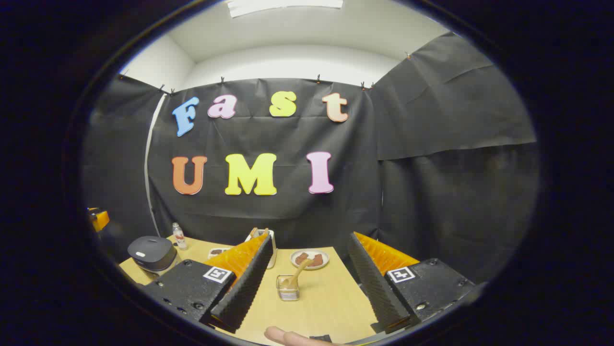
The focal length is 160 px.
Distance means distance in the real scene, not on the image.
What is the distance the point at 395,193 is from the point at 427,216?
298 millimetres

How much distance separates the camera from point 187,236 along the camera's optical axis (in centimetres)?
81.4

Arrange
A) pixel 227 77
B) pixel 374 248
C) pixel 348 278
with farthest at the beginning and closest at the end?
pixel 227 77 > pixel 348 278 > pixel 374 248

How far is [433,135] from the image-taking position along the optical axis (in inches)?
22.46

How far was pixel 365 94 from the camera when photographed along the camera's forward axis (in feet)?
3.501

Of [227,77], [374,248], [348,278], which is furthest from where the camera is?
[227,77]

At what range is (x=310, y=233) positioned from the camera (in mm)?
986

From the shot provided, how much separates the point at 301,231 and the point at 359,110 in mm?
1089

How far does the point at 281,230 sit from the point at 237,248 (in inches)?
36.20

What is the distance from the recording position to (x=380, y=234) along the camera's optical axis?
0.991 metres

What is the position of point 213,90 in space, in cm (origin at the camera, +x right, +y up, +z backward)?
(-76.2, 79.0, -87.5)

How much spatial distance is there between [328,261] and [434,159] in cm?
79.5

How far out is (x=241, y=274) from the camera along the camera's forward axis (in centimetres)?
7.2

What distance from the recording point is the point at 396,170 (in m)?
0.883

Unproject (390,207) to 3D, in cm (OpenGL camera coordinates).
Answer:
(56.0, -23.8, -92.7)

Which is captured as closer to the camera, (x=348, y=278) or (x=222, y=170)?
(x=348, y=278)

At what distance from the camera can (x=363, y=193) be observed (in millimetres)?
1025

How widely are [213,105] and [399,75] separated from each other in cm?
136.1

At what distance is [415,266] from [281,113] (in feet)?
3.679

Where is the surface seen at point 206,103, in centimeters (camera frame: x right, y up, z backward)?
(-79.3, 64.2, -86.8)

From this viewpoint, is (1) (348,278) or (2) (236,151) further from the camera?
(2) (236,151)

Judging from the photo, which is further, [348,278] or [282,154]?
[282,154]

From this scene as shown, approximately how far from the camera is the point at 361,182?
1029mm
